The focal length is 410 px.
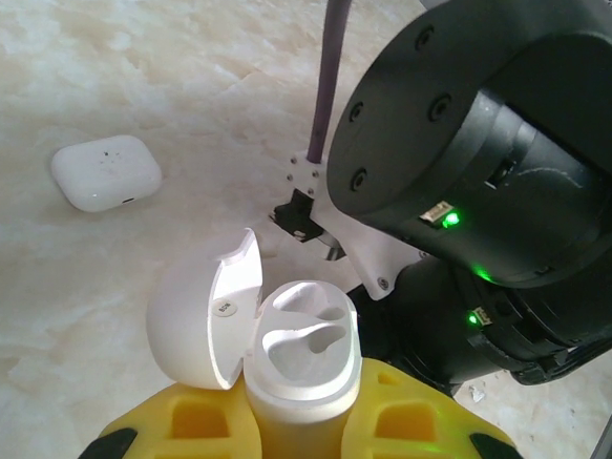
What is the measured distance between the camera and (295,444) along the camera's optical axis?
2.66 inches

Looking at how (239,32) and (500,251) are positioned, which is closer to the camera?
(500,251)

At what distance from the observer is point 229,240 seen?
85 mm

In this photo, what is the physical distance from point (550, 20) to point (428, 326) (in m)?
0.123

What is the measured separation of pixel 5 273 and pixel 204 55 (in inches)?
10.10

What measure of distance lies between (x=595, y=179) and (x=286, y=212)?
14.2cm

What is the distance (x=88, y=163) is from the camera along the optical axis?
0.241 metres

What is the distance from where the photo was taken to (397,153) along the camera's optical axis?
95 millimetres

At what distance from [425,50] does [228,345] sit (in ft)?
0.266

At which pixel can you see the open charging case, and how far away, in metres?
(300, 342), 0.079 metres

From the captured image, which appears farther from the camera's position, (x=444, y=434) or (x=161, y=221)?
(x=161, y=221)

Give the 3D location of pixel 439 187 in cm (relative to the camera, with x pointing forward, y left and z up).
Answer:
(8.6, -2.8, 0.9)

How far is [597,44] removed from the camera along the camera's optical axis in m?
0.071

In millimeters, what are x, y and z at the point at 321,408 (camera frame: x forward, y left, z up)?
(65, -2, -28)

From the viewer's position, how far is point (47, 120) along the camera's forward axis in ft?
0.872

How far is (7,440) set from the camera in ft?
0.577

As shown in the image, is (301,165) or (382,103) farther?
(301,165)

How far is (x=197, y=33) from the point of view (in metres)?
0.390
